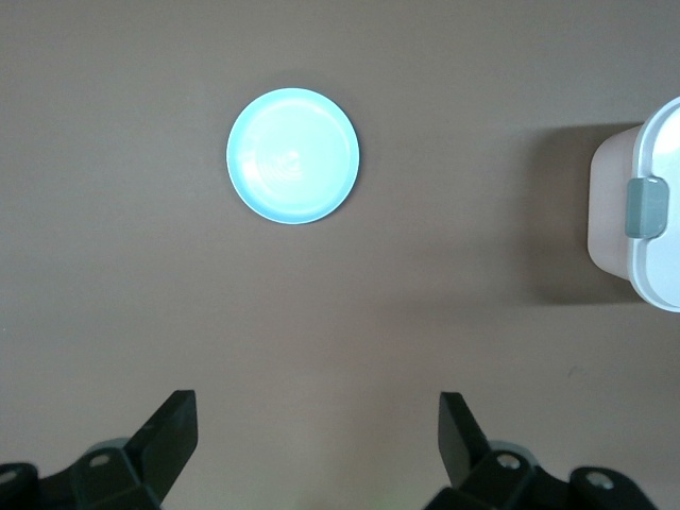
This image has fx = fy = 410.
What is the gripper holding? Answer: The gripper isn't holding anything; its fingers are apart with nothing between them.
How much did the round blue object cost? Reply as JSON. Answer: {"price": null, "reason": "can't tell from the photo"}
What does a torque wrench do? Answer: It tightens a bolt or nut to a chosen amount of turning force.
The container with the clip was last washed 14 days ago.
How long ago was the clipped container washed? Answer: It was last washed 14 days ago.
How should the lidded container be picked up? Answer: Grip it by the sides of its body rather than by the lid or clip, so it doesn't pop open.
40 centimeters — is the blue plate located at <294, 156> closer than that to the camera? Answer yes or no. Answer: No
